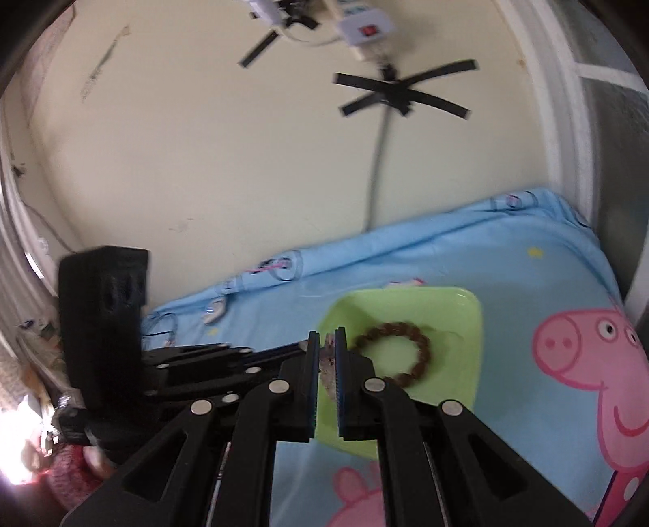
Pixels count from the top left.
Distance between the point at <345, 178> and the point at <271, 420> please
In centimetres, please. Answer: Approx. 37.9 cm
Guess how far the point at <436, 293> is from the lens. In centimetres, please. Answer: Approx. 23.3 cm
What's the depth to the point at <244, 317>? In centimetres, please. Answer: Approx. 46.2 cm
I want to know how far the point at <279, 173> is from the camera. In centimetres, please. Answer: Approx. 39.1 cm
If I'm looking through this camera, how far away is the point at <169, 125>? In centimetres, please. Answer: Approx. 34.2 cm
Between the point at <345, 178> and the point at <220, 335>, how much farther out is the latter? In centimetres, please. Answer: Approx. 6.8 cm
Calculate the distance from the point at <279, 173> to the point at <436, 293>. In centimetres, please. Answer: Approx. 31.2 cm
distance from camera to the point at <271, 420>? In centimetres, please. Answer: Approx. 6.4 cm
